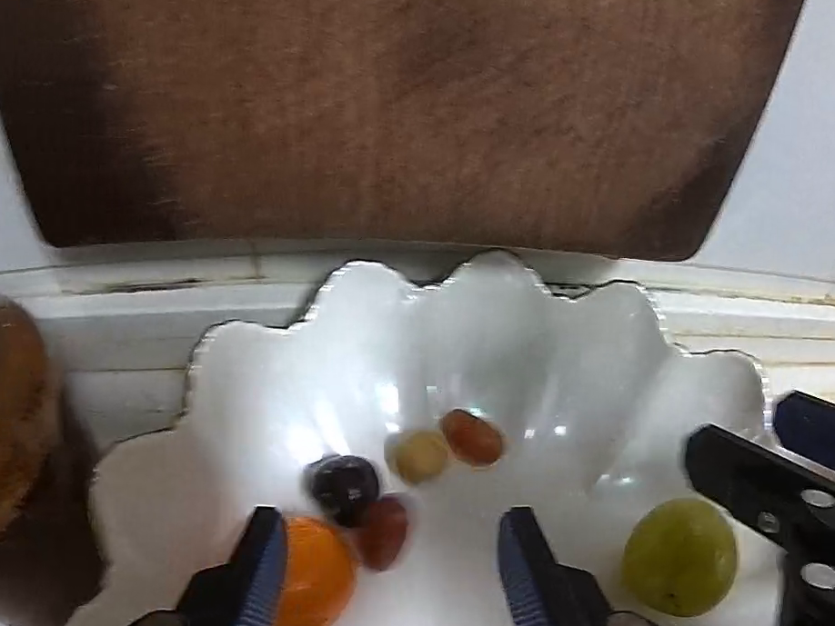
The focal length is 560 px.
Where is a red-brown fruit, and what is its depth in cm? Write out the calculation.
Position in the image: (474, 439)
Edge pixels: (440, 423), (502, 454)
Span in pixels = √((502 - 440)² + (454 - 423)²) = 69 px
Real span ≈ 3.0 cm
Depth = focal length × real span / span in pixels = 560 × 3.0 / 69 = 24.3 cm
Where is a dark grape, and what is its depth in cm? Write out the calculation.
Position in the image: (345, 480)
Edge pixels: (312, 463), (370, 506)
Span in pixels = √((370 - 312)² + (506 - 463)²) = 72 px
Real span ≈ 2.8 cm
Depth = focal length × real span / span in pixels = 560 × 2.8 / 72 = 21.8 cm
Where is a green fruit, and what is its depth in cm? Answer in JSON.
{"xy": [679, 557], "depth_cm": 17.9}
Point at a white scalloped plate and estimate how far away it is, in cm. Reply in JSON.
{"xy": [618, 343], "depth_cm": 23.7}
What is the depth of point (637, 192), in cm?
18.1
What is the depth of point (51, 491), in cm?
14.1
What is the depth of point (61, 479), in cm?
14.6
